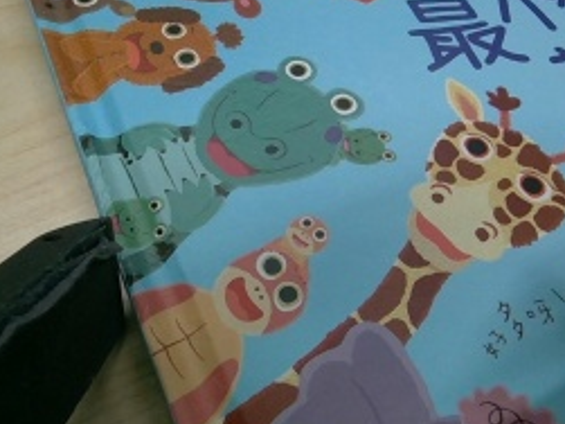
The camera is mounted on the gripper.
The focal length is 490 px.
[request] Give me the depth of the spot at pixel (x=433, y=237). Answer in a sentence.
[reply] The depth is 95 millimetres.
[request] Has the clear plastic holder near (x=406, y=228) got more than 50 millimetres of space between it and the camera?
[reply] I can't spot any clear plastic holder.
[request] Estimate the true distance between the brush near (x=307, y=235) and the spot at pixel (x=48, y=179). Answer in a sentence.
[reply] I don't see a brush.
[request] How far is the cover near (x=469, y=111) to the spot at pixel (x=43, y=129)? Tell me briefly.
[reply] Close to 100 millimetres.
